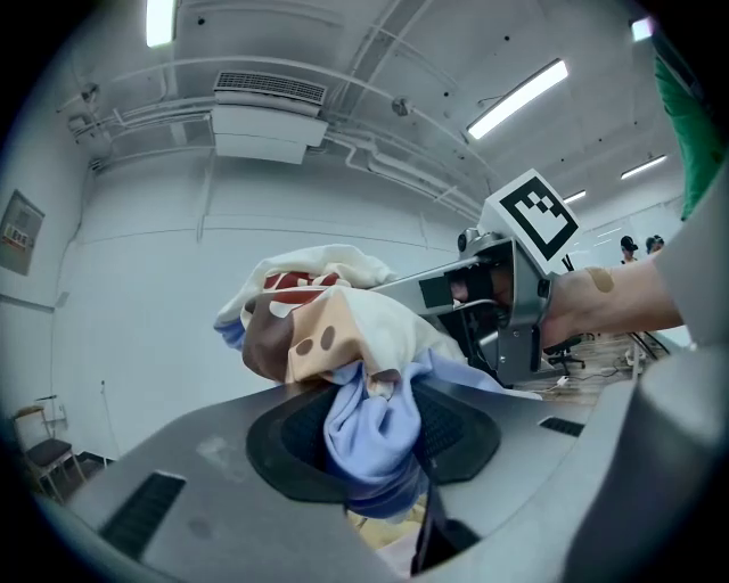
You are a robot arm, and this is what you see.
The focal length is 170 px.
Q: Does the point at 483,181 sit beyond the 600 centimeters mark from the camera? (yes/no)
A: no
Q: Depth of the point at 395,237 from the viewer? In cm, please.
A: Depth: 208 centimeters.
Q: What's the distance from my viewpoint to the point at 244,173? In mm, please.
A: Approximately 1333 millimeters.
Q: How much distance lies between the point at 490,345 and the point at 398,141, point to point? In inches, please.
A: That's roughly 92 inches.
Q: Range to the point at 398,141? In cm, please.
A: The depth is 161 centimeters.
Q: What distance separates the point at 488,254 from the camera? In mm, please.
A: Roughly 111 millimeters from the viewpoint.
